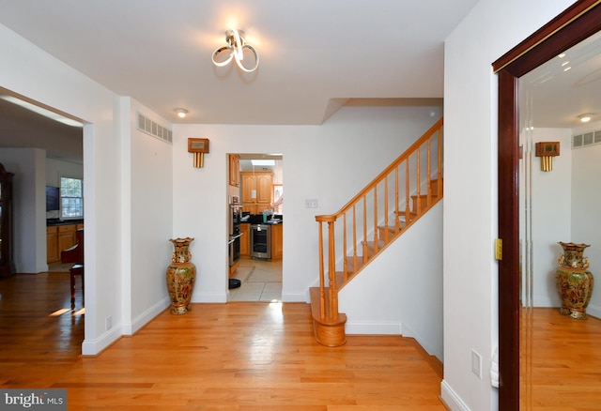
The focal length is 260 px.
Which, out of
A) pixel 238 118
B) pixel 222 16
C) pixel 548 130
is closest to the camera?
pixel 548 130

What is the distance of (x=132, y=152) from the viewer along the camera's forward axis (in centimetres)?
268

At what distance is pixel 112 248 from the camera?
2.52m

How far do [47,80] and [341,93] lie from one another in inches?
91.5

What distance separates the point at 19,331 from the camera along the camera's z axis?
2715 millimetres

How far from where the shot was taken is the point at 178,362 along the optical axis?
2197mm

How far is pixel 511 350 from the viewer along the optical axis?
1243 millimetres

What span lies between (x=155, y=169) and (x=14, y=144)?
402cm

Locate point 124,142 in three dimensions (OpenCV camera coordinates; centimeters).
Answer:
(-177, -64, 264)

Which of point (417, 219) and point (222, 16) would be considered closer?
point (222, 16)

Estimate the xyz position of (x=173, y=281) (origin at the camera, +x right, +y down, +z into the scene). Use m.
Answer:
(-1.51, 0.90, 3.12)

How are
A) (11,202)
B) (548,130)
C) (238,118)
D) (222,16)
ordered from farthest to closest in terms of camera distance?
(11,202), (238,118), (222,16), (548,130)

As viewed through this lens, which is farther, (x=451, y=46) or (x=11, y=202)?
(x=11, y=202)

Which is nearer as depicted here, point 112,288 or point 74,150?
point 112,288

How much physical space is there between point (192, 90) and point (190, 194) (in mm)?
1509

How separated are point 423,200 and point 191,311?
3.08 m

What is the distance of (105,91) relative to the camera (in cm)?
246

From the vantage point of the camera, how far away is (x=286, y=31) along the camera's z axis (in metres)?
1.63

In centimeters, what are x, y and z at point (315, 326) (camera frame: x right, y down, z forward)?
(15, 123, 268)

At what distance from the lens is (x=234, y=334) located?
2.66 m

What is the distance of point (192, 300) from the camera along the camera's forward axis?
11.7 feet

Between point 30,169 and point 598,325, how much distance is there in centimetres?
768

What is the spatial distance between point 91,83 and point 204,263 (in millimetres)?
2313
